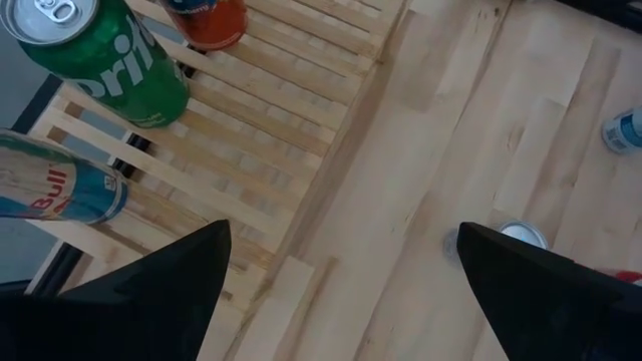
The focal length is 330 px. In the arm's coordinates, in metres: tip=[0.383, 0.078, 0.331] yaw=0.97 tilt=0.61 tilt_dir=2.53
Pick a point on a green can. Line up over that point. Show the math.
Green can: at (110, 55)
Going straight down, the gripper lands at: (331, 264)
Offset right in the image ≈ -0.139 m
Offset up in the image ≈ 0.116 m
Image right, in the arm's axes = (cos(yaw), sin(yaw)) = (cos(0.97), sin(0.97)) = (0.565, 0.825)
Image up, in the arm's axes = (-sin(yaw), cos(yaw)) = (-0.825, 0.565)
Move = offset right * image right + offset up * image up = -0.139 * (0.565, 0.825) + 0.116 * (-0.825, 0.565) = (-0.174, -0.049) m
New position = tip + move = (0.383, 0.078) + (-0.174, -0.049) = (0.209, 0.029) m
Distance to move = sqrt((-0.174)^2 + (-0.049)^2) = 0.181 m
Lined up already (within 0.02 m)? 0.181 >= 0.02, so no
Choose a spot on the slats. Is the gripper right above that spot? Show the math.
Slats: at (251, 110)
Going straight down, the gripper lands at: (331, 264)
Offset right in the image ≈ -0.076 m
Offset up in the image ≈ 0.132 m
Image right, in the arm's axes = (cos(yaw), sin(yaw)) = (cos(0.97), sin(0.97)) = (0.565, 0.825)
Image up, in the arm's axes = (-sin(yaw), cos(yaw)) = (-0.825, 0.565)
Move = offset right * image right + offset up * image up = -0.076 * (0.565, 0.825) + 0.132 * (-0.825, 0.565) = (-0.152, 0.012) m
New position = tip + move = (0.383, 0.078) + (-0.152, 0.012) = (0.231, 0.090) m
Distance to move = sqrt((-0.152)^2 + 0.012^2) = 0.152 m
Lined up (within 0.02 m)? 0.152 >= 0.02, so no
